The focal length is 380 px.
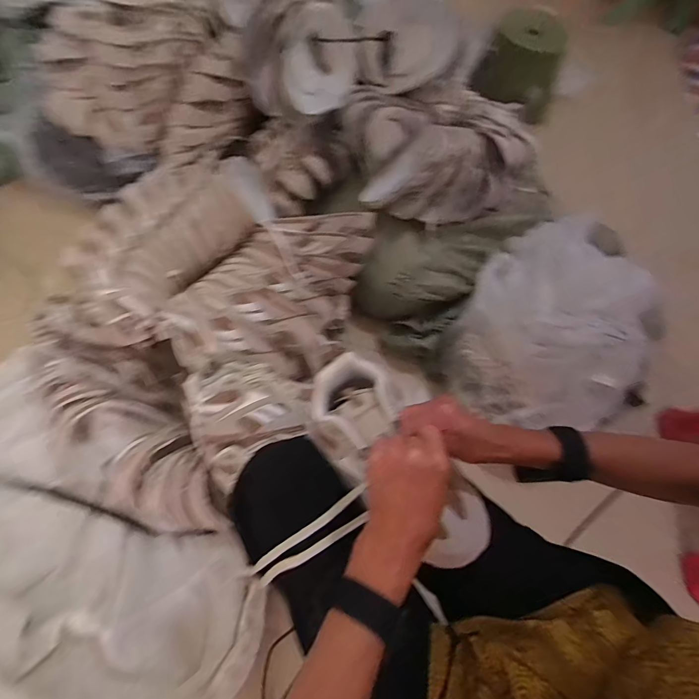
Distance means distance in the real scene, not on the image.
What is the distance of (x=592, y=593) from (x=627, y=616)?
0.032 m

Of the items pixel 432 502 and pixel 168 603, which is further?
pixel 168 603

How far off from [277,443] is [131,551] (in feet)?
1.585

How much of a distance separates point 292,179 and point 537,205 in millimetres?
588

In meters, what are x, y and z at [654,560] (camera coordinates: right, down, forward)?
(0.658, 0.456, 0.825)

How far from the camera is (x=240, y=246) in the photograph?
2.461ft

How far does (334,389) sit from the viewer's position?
0.459 metres

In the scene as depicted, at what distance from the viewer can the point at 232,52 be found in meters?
0.935

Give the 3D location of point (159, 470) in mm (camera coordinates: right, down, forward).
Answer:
(-321, 204, 646)

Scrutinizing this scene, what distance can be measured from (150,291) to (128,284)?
0.039 meters

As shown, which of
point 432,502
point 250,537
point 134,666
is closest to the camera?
point 432,502

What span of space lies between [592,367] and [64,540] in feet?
3.329

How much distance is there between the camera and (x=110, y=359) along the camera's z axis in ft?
2.398

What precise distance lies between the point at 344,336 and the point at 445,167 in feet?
1.440

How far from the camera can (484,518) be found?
1.353ft

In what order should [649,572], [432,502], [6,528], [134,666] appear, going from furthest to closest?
1. [649,572]
2. [6,528]
3. [134,666]
4. [432,502]

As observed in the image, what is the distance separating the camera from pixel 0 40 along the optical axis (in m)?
1.072

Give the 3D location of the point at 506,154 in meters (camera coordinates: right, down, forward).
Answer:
(0.356, -0.441, 0.865)

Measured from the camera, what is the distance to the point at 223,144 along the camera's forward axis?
3.207 feet

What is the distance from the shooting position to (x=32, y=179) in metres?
1.091

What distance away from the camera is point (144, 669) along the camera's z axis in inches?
24.02

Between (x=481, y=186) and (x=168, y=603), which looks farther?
(x=481, y=186)

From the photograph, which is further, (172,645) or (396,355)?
(396,355)
